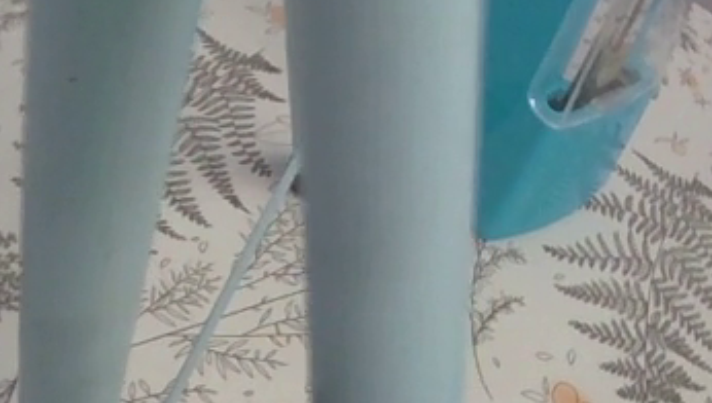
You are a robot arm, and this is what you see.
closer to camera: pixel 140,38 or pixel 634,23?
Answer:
pixel 140,38
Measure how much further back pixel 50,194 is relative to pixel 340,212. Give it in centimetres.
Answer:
~3.8 centimetres
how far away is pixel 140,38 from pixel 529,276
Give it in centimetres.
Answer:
~31.0 centimetres
